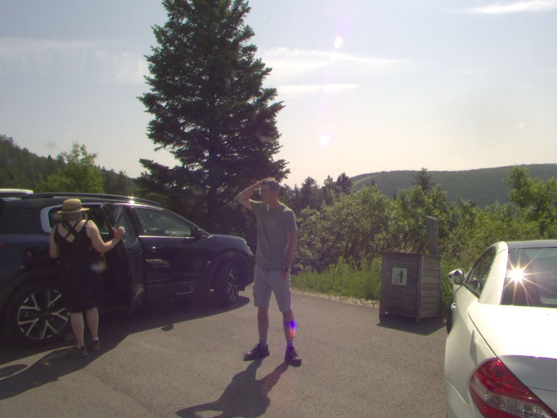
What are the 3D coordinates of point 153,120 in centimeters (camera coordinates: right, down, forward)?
(-512, -350, 1733)

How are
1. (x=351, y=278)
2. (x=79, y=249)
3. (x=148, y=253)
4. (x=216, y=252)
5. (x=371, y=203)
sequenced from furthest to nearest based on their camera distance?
1. (x=371, y=203)
2. (x=351, y=278)
3. (x=216, y=252)
4. (x=148, y=253)
5. (x=79, y=249)

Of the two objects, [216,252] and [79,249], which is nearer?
[79,249]

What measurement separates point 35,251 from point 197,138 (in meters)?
12.0

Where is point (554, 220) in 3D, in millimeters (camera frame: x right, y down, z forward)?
(9718, 378, 13904)

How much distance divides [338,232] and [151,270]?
18.0 meters

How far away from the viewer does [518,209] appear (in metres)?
15.4

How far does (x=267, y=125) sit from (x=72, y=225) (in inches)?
477

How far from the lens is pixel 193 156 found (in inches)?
588

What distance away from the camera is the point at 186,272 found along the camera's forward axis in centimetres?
609

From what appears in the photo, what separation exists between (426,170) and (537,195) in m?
12.5

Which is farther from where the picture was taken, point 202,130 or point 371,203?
point 371,203

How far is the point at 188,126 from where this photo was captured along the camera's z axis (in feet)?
55.4

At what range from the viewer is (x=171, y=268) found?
582 cm

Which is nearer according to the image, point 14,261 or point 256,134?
point 14,261

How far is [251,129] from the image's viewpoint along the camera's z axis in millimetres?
15397

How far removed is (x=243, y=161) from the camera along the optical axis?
1529cm

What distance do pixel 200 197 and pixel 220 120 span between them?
4.41 meters

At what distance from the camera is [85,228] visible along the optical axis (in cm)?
433

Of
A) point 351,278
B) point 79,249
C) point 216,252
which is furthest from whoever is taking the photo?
point 351,278

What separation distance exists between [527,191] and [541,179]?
2.71 feet

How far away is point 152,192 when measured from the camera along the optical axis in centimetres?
1546

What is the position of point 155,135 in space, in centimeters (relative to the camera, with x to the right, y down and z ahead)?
(-488, -282, 1684)
